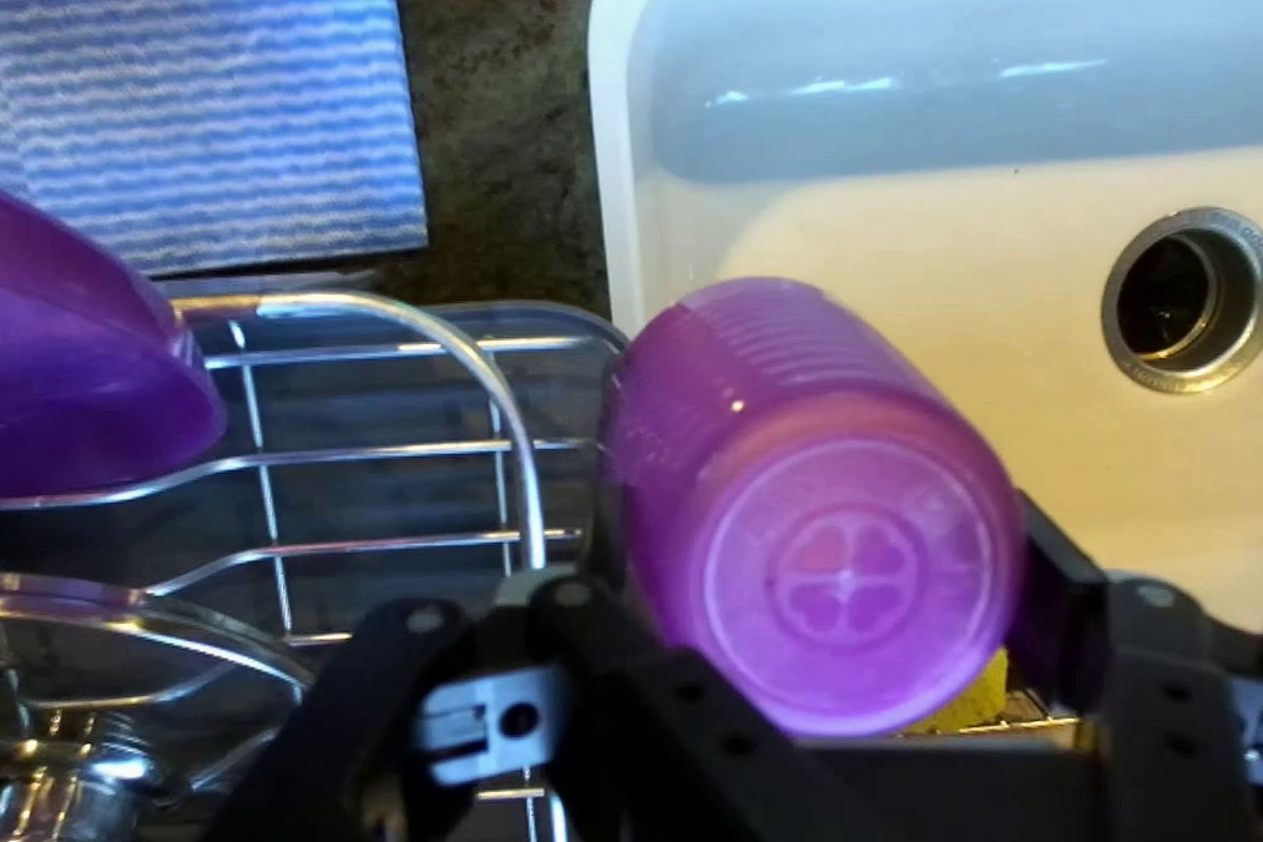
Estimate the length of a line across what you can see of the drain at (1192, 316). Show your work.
Actual span ≈ 11.3 cm
Edge pixels: (1192, 210), (1192, 392)
Span in the image = 392 − 210 = 182 px
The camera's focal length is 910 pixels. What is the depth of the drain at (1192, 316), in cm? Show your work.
Distance = focal length × actual span / span in the image = 910 × 11.3 / 182 = 56.5 cm
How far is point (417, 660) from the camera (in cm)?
10.6
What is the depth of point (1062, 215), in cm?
54.5
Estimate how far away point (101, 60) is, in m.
0.293
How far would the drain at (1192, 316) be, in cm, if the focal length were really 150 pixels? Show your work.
Distance = focal length × actual span / span in the image = 150 × 11.3 / 182 = 9.3 cm
